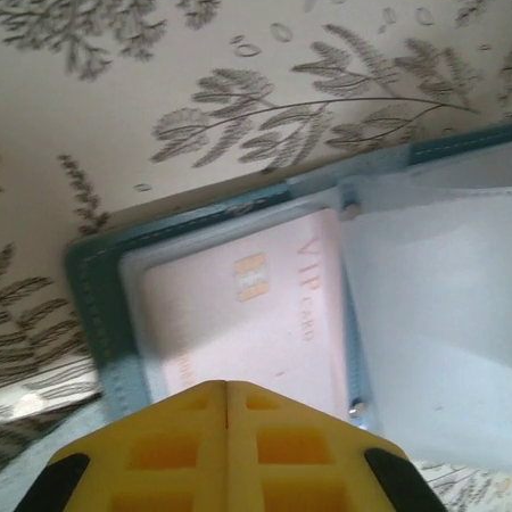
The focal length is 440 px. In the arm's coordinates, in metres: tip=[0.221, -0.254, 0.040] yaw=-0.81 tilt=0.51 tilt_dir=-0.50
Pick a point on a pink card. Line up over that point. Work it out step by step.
Pink card: at (237, 306)
Where the gripper would land: (182, 350)
Error right in the picture ≈ 0.015 m
Error up in the picture ≈ 0.009 m
Picture right, in the arm's axes = (cos(yaw), sin(yaw)) = (cos(-0.81), sin(-0.81)) = (0.689, -0.724)
Picture up, in the arm's axes = (-sin(yaw), cos(yaw)) = (0.724, 0.689)
Move = error right × picture right + error up × picture up = 0.015 × (0.689, -0.724) + 0.009 × (0.724, 0.689) = (0.017, -0.005) m
Goal = tip + move = (0.221, -0.254) + (0.017, -0.005) = (0.238, -0.259) m
Distance to move = √(0.017² + (-0.005)²) = 0.018 m
Lined up already (within 0.02 m)? 0.018 < 0.02, so yes
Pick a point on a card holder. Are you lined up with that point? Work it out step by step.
Card holder: at (95, 306)
Where the gripper would land: (182, 350)
Error right in the picture ≈ -0.019 m
Error up in the picture ≈ 0.016 m
Picture right, in the arm's axes = (cos(yaw), sin(yaw)) = (cos(-0.81), sin(-0.81)) = (0.689, -0.724)
Picture up, in the arm's axes = (-sin(yaw), cos(yaw)) = (0.724, 0.689)
Move = error right × picture right + error up × picture up = -0.019 × (0.689, -0.724) + 0.016 × (0.724, 0.689) = (-0.002, 0.025) m
Goal = tip + move = (0.221, -0.254) + (-0.002, 0.025) = (0.219, -0.229) m
Distance to move = √((-0.002)² + 0.025²) = 0.025 m
Lined up (within 0.02 m)? 0.025 ≥ 0.02, so no
